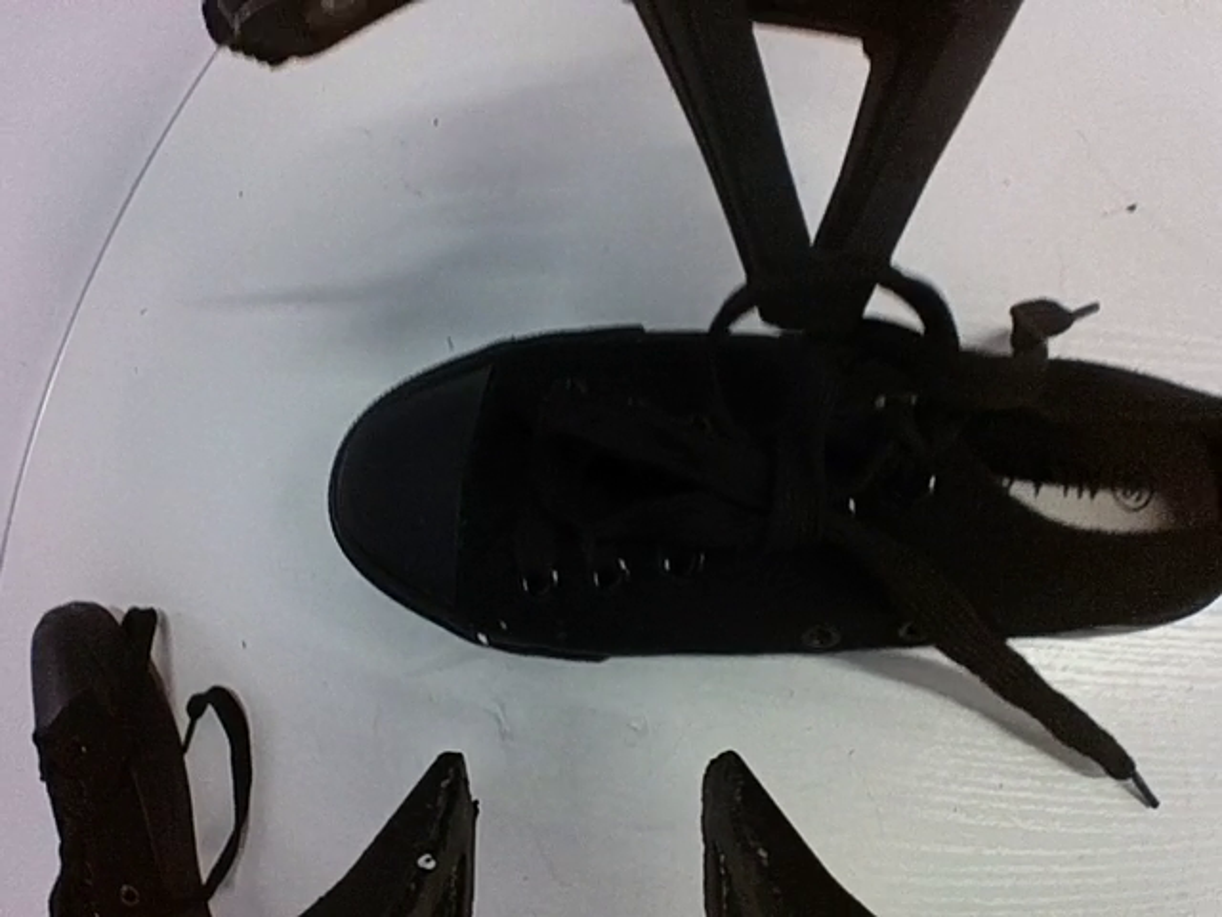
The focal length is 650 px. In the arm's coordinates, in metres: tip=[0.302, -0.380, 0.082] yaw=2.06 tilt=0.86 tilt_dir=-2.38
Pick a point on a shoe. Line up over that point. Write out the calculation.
Shoe: pixel (107, 744)
Going straight down, the gripper lands at: (682, 738)
Offset right in the image ≈ -0.209 m
Offset up in the image ≈ -0.026 m
Image right, in the arm's axes = (cos(yaw), sin(yaw)) = (cos(2.06), sin(2.06)) = (-0.470, 0.883)
Image up, in the arm's axes = (-sin(yaw), cos(yaw)) = (-0.883, -0.470)
Move = offset right × image right + offset up × image up = -0.209 × (-0.470, 0.883) + (-0.026) × (-0.883, -0.470) = (0.121, -0.172) m
New position = tip + move = (0.302, -0.380) + (0.121, -0.172) = (0.423, -0.552) m
Length of the move = √(0.121² + (-0.172)²) = 0.210 m
Lined up to begin with (within 0.02 m)? 0.210 ≥ 0.02, so no
